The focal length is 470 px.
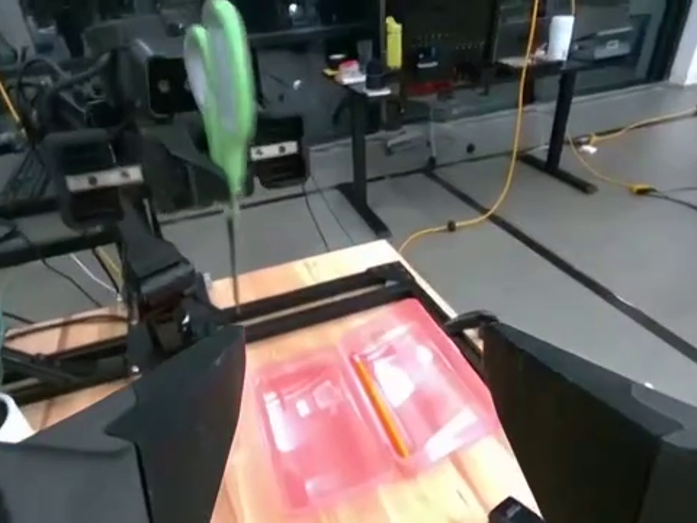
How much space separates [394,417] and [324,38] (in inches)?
136.52

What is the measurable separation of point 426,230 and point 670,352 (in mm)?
1288

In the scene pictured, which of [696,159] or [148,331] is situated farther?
[696,159]

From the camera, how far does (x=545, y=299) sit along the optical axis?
2.149m

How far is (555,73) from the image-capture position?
2.587 metres

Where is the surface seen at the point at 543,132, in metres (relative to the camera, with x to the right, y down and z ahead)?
(1.622, -1.071, 3.987)

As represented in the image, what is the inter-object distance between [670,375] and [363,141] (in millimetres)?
1927

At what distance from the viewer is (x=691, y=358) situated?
5.964ft

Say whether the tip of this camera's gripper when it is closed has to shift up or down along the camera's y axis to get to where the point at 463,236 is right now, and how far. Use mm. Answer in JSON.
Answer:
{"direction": "up", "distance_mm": 161}

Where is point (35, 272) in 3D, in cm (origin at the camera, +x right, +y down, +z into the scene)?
(-155.6, 5.4, 225.1)

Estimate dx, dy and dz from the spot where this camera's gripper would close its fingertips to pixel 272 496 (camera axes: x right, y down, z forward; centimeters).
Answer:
(-8.5, 22.8, 37.9)

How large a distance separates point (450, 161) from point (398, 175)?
46.2cm

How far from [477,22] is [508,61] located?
0.369 metres

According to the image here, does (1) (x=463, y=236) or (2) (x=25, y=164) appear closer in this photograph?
(2) (x=25, y=164)

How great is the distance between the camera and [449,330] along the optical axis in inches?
26.12

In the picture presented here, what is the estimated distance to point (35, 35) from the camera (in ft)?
10.008

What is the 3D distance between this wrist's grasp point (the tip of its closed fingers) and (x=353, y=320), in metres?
0.616

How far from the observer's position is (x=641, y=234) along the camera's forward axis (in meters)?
2.605

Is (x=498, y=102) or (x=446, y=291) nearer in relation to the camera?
(x=446, y=291)

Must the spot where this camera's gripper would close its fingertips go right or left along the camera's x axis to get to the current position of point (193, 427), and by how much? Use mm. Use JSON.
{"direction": "left", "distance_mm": 30}

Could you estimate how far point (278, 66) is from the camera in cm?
349.5

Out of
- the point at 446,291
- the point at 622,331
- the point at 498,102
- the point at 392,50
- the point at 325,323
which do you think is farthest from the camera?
the point at 498,102

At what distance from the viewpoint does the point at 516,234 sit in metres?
2.661

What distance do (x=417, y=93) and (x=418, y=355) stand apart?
1943mm

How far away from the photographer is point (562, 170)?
328.9 cm

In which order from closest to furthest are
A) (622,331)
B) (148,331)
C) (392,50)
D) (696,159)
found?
1. (148,331)
2. (622,331)
3. (392,50)
4. (696,159)

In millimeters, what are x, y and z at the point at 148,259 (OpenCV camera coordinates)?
(-253, -3, 584)
